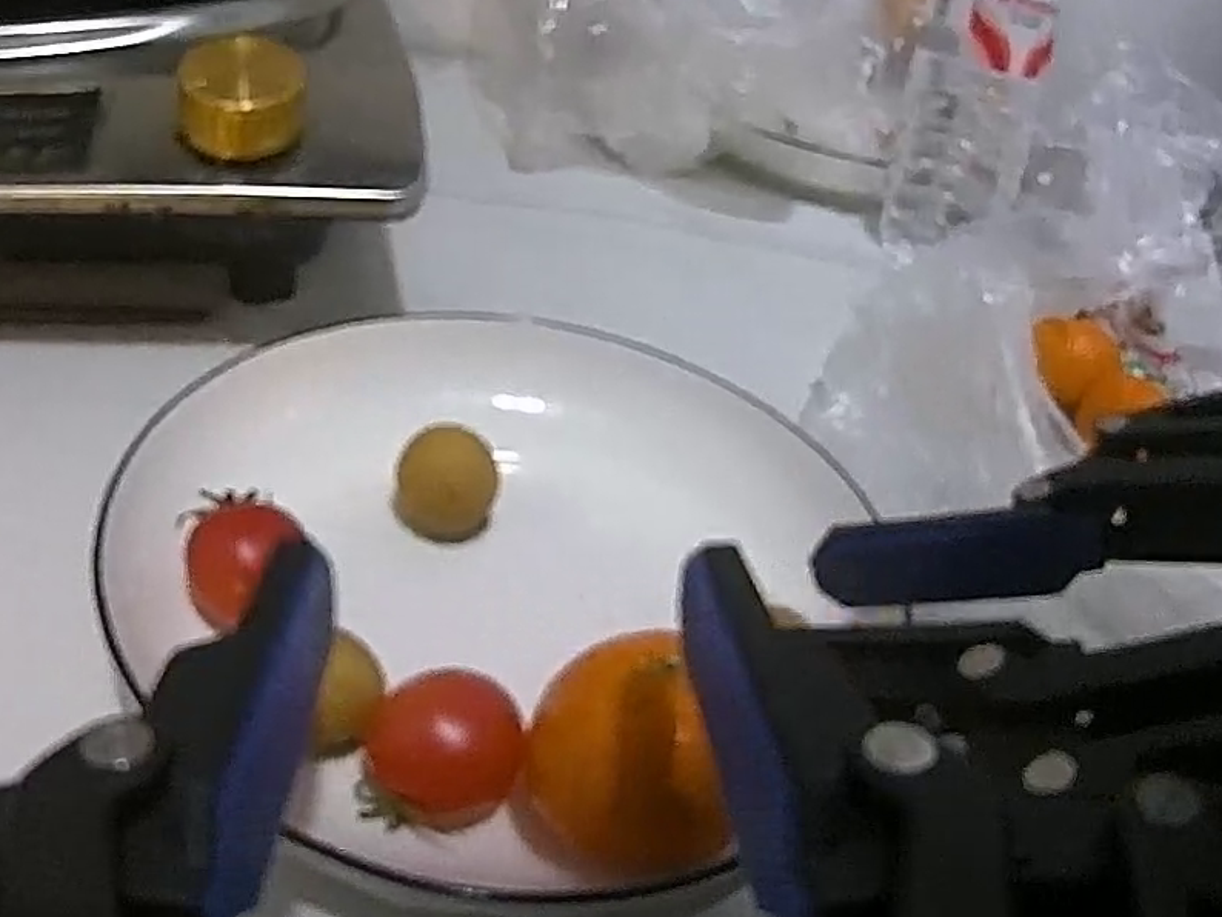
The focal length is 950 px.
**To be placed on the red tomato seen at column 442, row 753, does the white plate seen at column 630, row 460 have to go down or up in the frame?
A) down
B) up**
A)

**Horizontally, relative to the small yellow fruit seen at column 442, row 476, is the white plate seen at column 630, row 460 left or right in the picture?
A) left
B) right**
B)

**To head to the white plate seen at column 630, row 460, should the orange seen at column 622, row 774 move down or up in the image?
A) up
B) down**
A)

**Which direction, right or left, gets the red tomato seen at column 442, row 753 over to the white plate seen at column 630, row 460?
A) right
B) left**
A)

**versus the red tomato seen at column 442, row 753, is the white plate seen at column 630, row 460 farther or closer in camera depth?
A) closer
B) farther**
B)

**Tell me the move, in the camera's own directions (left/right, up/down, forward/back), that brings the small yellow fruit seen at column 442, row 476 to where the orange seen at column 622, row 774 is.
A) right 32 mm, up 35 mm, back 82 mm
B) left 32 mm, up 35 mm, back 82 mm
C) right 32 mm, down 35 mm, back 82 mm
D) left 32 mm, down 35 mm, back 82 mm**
C)

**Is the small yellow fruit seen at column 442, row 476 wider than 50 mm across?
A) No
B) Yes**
A)

